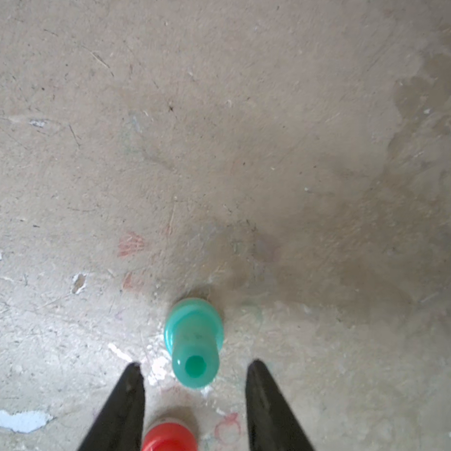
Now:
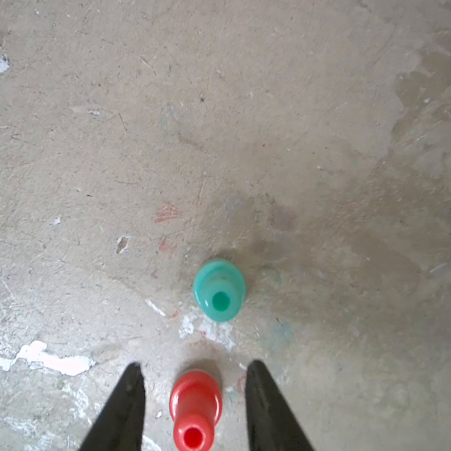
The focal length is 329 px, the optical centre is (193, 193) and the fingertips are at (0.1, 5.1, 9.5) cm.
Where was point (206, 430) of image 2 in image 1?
out of view
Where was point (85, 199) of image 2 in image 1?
[32, 230]
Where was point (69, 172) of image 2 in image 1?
[10, 198]
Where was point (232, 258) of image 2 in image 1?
[208, 295]
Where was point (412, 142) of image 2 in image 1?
[410, 159]
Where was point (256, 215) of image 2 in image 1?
[235, 245]
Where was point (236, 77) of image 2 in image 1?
[212, 80]
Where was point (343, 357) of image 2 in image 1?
[327, 396]
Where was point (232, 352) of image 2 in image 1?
[209, 397]
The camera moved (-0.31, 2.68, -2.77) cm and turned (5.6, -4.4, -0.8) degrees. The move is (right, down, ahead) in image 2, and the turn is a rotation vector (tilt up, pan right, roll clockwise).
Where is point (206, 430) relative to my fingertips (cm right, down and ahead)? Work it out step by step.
Match in image 1: out of view, so can't triangulate
Depth by eye ≈ 13.8 cm
Right of the camera ≈ 0.6 cm
Down from the camera ≈ 9.3 cm
From the fingertips = (right, down, depth) - fingertips = (0.6, 9.3, 13.8) - (0.1, 5.1, 9.5) = (0.5, 4.2, 4.3) cm
Between the fingers? no
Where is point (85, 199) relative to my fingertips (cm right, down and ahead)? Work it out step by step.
Match in image 1: (32, 230)
Lens distortion: small
Without the rotation = (32, 230) rotated by (-5.6, 4.4, 0.8) degrees = (59, 259)
Parallax in y = 259 - 199 = 60 px
Pixels from centre = 259 - 193 = 66 px
Depth = (focal length · move down - pixels from centre · move ahead) / parallax = (329 · 2.68 - 66 · (-2.77)) / 60 = (881.72 - (-182.82)) / 60 = 1064.54 / 60 = 17.7 cm
Right of the camera = (x - centre x) · depth / focal length = (85 - 193) · 17.7 / 329 = -5.8 cm
Down from the camera = (y - centre y) · depth / focal length = (199 - 193) · 17.7 / 329 = 0.3 cm
From the fingertips = (right, down, depth) - fingertips = (-5.8, 0.3, 17.7) - (0.1, 5.1, 9.5) = (-5.9, -4.8, 8.2) cm
Between the fingers? no
